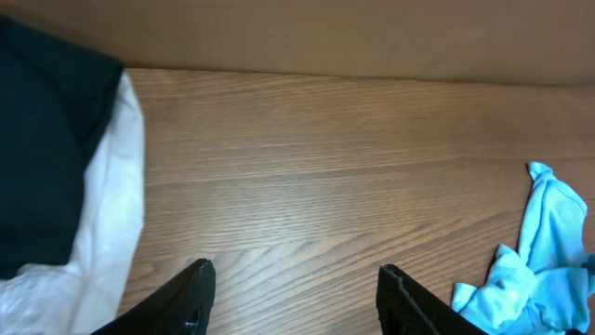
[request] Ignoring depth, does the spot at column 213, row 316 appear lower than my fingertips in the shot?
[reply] Yes.
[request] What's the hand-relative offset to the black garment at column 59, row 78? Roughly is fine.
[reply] 0.18 m to the left, 0.03 m up and 0.17 m forward, relative to the hand.
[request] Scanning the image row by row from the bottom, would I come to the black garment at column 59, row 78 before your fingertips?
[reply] No.
